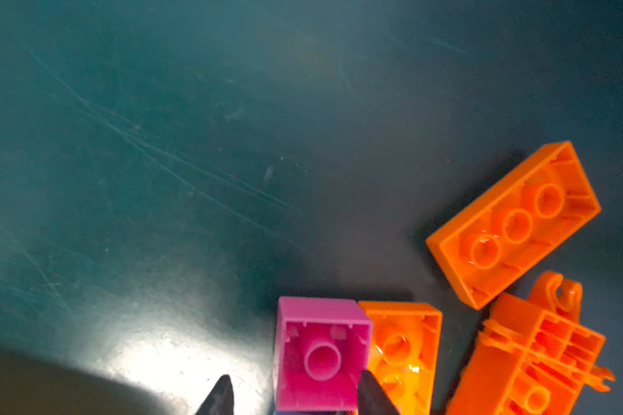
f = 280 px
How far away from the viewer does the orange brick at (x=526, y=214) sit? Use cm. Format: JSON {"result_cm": 10.9}
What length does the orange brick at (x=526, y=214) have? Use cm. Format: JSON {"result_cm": 6.7}
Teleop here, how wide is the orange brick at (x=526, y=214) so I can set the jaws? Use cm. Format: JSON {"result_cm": 3.3}
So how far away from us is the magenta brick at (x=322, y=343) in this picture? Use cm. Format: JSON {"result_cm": 9.8}
